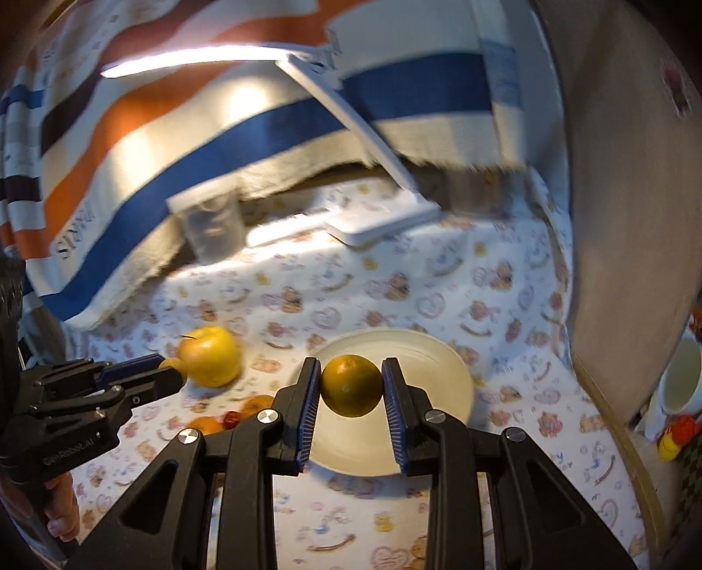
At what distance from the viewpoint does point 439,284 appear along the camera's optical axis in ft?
1.026

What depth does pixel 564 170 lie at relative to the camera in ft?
0.764

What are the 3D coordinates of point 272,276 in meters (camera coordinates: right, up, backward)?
(-0.095, 0.023, -0.316)

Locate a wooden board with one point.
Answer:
(632, 219)

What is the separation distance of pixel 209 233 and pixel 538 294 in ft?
1.442

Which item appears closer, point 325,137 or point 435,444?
point 435,444

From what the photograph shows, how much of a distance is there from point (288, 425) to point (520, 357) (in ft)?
1.129

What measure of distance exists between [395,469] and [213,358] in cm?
24.6

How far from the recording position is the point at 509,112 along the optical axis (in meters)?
0.157

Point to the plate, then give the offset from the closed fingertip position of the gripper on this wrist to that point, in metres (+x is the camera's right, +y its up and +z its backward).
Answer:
(439, 368), offset (0.098, -0.046, -0.156)

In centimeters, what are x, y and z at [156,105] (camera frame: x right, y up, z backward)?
(-27.4, 26.9, -23.1)

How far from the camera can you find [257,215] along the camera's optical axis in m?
0.400

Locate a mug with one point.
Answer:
(678, 377)

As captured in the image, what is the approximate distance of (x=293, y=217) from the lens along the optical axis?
1.168 ft

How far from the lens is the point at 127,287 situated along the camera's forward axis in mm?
294

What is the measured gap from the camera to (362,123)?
0.244m

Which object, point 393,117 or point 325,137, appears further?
point 325,137

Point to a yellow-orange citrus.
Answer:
[351, 385]

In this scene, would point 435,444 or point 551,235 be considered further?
point 551,235

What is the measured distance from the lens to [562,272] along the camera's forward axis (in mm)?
272

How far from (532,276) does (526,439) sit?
0.299 m
